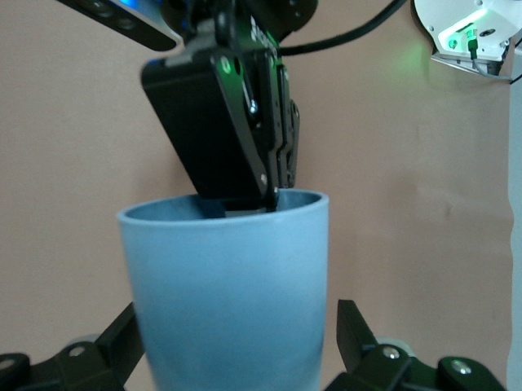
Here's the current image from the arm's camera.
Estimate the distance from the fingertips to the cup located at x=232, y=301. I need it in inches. About 2.5 inches straight-line.
